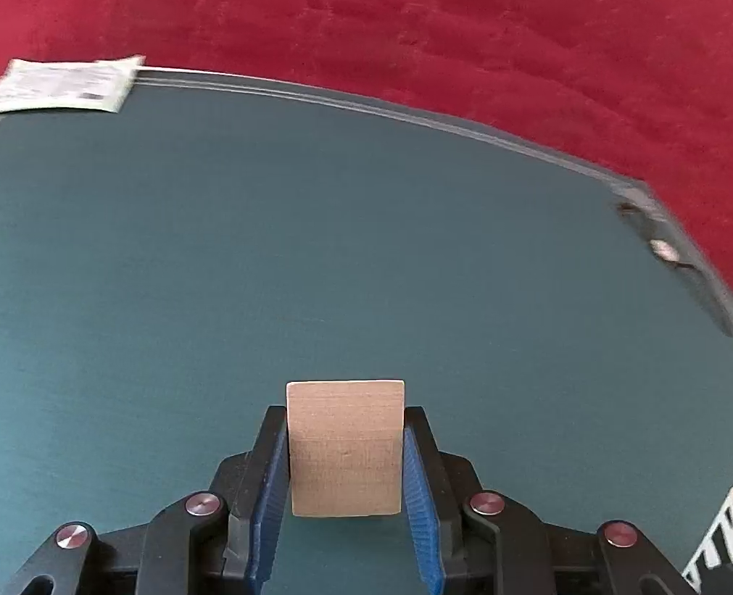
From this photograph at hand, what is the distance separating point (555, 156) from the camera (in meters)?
0.47

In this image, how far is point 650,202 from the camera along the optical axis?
483 mm

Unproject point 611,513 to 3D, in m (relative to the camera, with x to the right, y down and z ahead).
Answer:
(0.114, 0.099, 0.168)

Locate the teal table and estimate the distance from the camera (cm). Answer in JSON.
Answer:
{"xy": [94, 265], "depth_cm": 18.4}

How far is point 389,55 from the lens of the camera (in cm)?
40.1

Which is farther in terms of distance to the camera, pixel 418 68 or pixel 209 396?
pixel 418 68

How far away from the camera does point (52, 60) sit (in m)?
0.33

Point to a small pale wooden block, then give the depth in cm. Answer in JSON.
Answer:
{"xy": [346, 450], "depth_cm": 11.2}

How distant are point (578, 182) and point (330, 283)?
339mm

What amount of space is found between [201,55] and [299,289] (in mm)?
308

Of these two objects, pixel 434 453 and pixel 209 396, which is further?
pixel 209 396

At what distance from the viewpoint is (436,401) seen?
18.8cm

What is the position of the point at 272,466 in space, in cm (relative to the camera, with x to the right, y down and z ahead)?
(-2.1, 3.8, 9.5)

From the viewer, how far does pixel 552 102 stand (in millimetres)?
449

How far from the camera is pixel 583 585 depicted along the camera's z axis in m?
0.06

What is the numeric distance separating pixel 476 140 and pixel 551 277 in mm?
192

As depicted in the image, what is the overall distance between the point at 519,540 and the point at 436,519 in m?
0.02

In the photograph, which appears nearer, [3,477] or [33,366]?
[3,477]

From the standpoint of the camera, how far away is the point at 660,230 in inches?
16.86
